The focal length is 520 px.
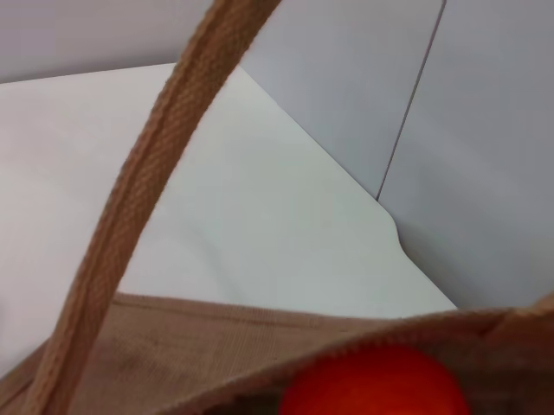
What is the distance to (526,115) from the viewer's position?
1.300 ft

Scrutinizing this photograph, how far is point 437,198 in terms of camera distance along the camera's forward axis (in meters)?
0.494

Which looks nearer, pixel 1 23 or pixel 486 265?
pixel 486 265

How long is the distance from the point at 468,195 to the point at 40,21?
1.650 feet

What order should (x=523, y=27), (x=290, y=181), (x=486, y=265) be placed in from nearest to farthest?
(x=523, y=27) → (x=486, y=265) → (x=290, y=181)

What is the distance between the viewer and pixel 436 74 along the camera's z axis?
46.0cm

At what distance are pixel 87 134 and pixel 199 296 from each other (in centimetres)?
24.6

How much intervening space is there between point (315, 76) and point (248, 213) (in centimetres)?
19.8

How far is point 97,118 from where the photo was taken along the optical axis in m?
0.592

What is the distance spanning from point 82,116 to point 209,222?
21.1 centimetres

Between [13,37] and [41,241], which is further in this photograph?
[13,37]

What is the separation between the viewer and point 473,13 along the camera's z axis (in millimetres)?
415

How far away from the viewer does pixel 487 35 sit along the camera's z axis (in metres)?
0.409

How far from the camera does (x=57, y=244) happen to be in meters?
0.444

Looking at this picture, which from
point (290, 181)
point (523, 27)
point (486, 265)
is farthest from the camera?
point (290, 181)

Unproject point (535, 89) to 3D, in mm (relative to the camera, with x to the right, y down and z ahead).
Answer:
(184, -87, 386)

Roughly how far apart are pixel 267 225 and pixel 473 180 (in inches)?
7.60

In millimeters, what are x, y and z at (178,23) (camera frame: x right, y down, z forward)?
(-139, -248, 706)

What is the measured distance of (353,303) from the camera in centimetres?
45.1

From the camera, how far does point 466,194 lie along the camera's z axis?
1.524ft

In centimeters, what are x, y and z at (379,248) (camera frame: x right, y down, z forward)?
(9.4, 3.9, 50.9)

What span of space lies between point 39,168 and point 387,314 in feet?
1.171
